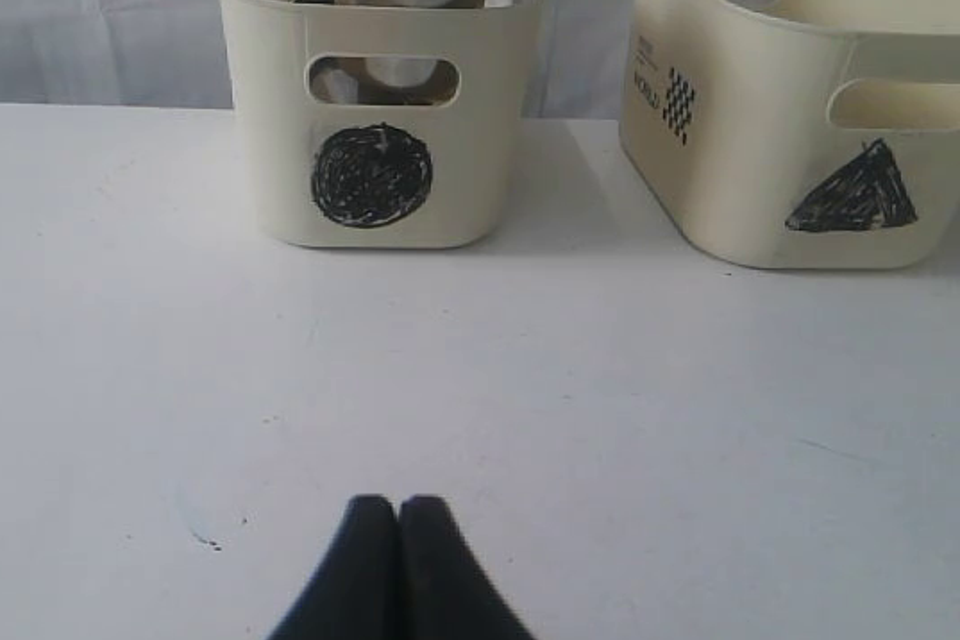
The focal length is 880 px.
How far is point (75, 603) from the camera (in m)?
0.307
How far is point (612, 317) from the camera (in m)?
0.472
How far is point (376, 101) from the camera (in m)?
0.463
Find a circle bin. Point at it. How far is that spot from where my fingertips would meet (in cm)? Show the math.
Where the fingertips would meet: at (396, 560), depth ≈ 12.0 cm
Circle bin: at (345, 176), depth ≈ 48.0 cm
Forward = object depth − fingertip depth = 48.0 − 12.0 = 36.0 cm
Right of the fingertips ≈ -2.3 cm
Down from the fingertips ≈ -11.3 cm
Distance = √(forward² + right² + down²) = √(36.0² + (-2.3)² + (-11.3)²) = 37.8 cm
